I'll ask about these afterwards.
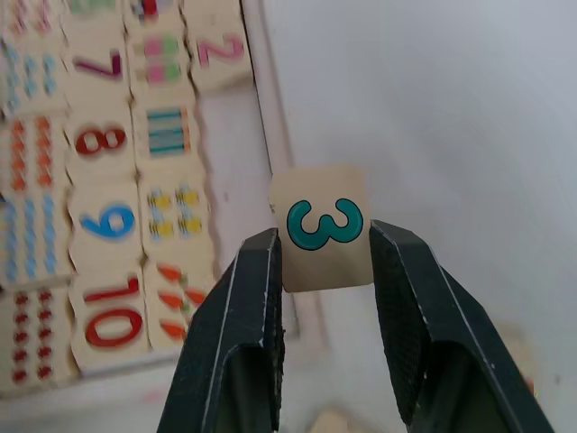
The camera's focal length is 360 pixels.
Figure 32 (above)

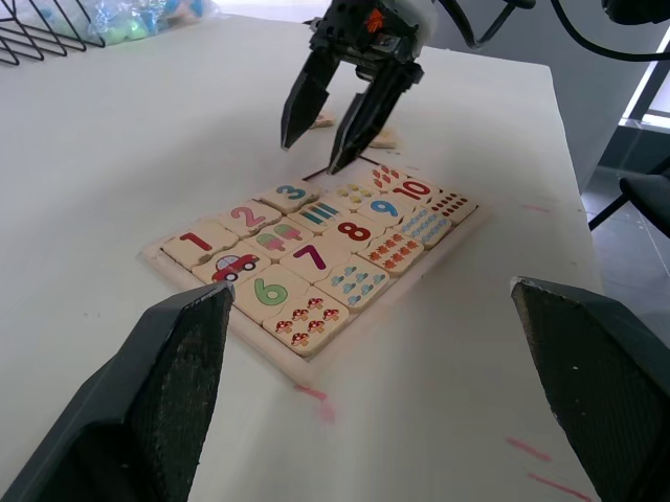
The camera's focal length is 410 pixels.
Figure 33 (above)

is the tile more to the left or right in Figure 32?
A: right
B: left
B: left
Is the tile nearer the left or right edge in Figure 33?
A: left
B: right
A: left
